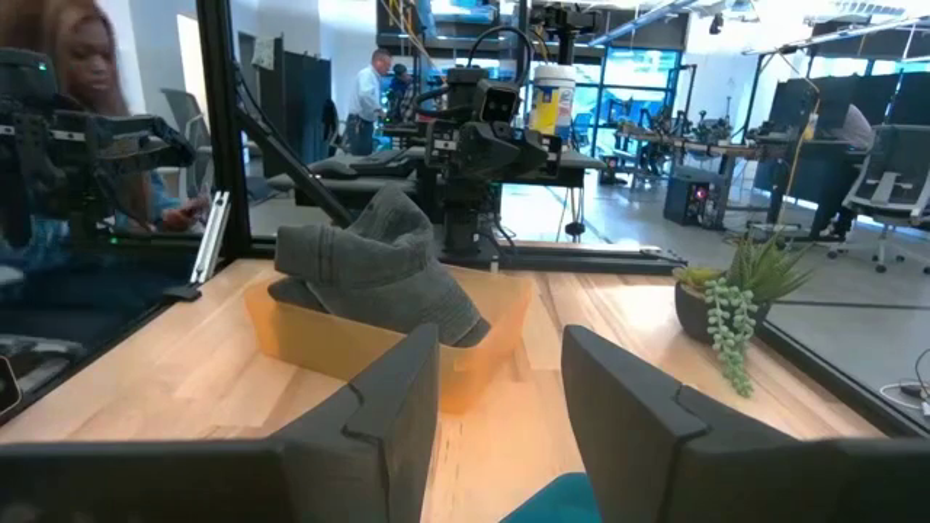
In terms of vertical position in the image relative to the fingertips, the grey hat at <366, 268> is further up.
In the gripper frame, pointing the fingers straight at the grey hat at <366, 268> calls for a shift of 9.4 centimeters left and 9.3 centimeters down.
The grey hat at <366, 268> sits 41.3 centimeters from the camera.
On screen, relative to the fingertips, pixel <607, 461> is lower.
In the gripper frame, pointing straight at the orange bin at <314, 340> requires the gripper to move down.
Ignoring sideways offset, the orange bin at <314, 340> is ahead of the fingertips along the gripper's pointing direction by 29.4 centimeters.
